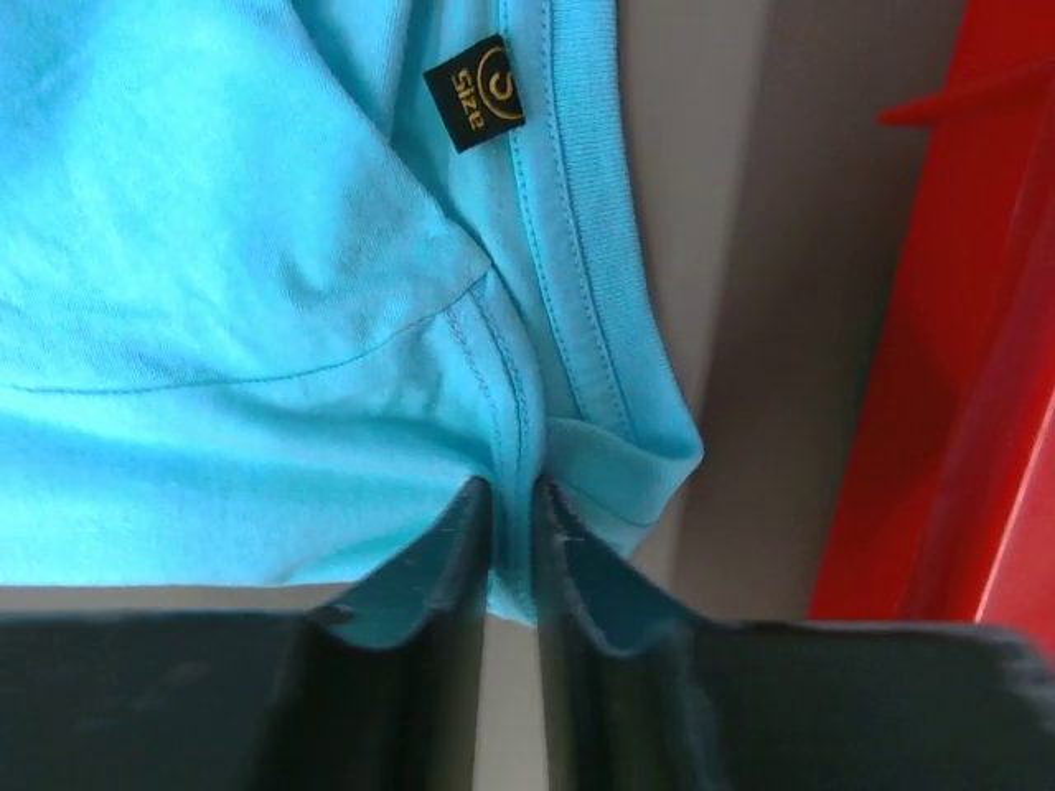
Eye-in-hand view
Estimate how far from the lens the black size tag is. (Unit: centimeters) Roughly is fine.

Approximately 12 cm.

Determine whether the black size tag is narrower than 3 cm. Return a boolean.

True

